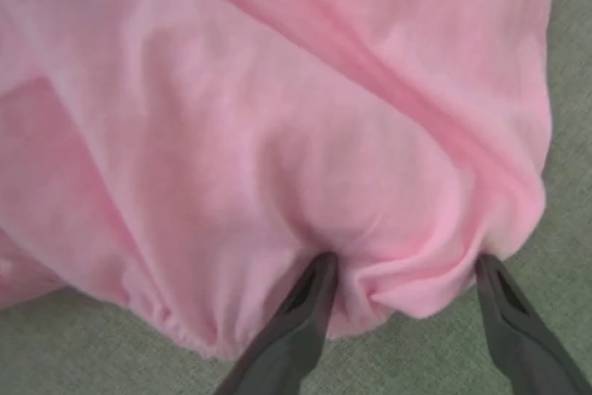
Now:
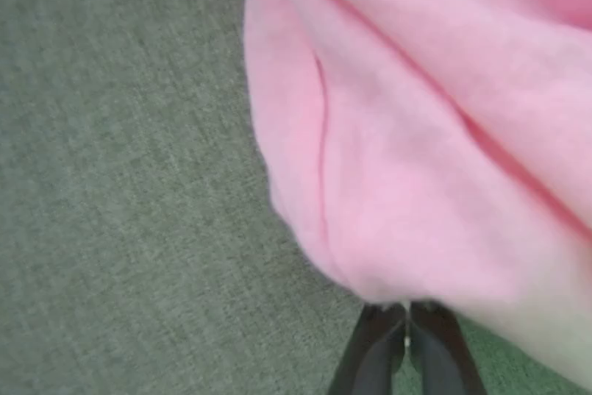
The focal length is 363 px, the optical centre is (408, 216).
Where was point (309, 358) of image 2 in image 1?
[153, 385]
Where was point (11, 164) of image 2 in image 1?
out of view
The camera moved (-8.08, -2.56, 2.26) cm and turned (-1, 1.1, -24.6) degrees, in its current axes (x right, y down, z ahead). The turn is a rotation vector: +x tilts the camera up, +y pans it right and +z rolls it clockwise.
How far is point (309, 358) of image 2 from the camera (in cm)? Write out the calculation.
Same point in image 1: (153, 385)
Lens distortion: too large to triangulate
Estimated depth ≈ 10.1 cm
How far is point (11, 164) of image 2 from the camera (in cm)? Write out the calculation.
Same point in image 1: out of view, so can't triangulate
Estimated depth ≈ 9.2 cm
